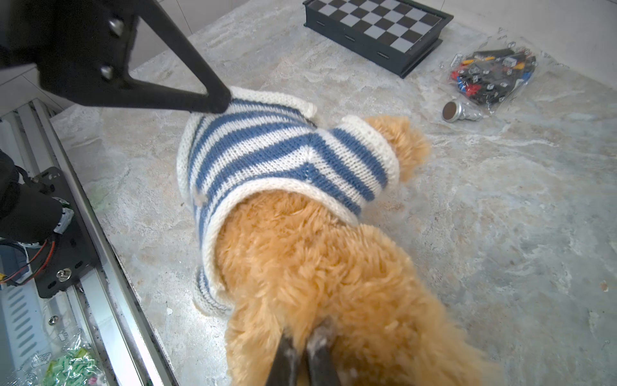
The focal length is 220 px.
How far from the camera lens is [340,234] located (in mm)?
107

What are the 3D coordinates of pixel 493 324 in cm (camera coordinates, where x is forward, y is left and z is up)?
(23.0, -20.9, -11.5)

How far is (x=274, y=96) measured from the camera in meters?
0.147

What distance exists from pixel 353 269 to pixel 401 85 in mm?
389

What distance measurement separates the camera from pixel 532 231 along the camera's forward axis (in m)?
0.264

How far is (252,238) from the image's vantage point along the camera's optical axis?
0.112 meters

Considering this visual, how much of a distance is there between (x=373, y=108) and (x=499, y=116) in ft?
0.617

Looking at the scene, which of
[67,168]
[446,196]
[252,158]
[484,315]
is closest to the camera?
[252,158]

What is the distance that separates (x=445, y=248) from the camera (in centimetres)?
26.4

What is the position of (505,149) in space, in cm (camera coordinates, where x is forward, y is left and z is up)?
(31.0, -29.9, 7.9)

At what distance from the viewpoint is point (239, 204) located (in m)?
0.120

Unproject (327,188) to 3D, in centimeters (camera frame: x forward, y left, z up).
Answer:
(12.2, -1.7, 1.0)

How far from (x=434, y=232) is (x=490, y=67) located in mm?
270

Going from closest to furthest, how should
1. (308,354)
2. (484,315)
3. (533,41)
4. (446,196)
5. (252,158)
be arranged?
(308,354), (252,158), (484,315), (446,196), (533,41)

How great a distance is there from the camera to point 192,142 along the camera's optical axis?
0.500ft

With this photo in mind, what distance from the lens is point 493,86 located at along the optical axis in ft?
1.054

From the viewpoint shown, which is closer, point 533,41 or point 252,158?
point 252,158

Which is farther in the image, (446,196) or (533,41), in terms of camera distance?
(533,41)

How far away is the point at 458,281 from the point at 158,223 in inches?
15.51

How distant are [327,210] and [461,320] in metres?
0.229

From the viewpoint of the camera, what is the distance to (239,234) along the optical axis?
0.116 metres

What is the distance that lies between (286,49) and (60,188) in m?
0.453

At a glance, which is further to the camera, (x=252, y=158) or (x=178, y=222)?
(x=178, y=222)
